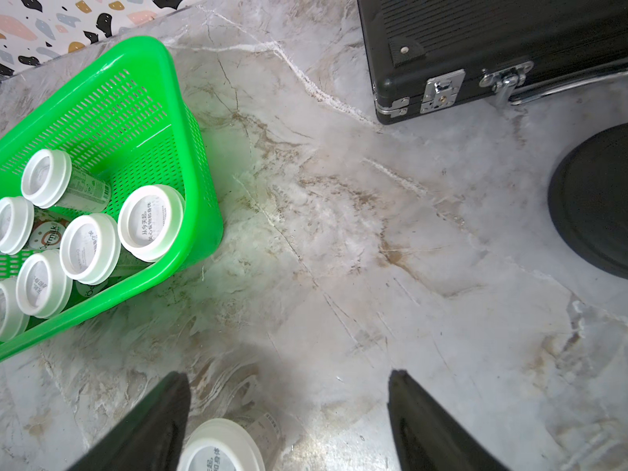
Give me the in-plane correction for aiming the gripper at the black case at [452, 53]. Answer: 124 mm right, 113 mm up
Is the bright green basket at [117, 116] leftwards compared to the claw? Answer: Yes
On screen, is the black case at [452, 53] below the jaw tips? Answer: No
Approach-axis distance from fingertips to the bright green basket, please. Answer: 317 mm
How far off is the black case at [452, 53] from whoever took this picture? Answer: 203 mm
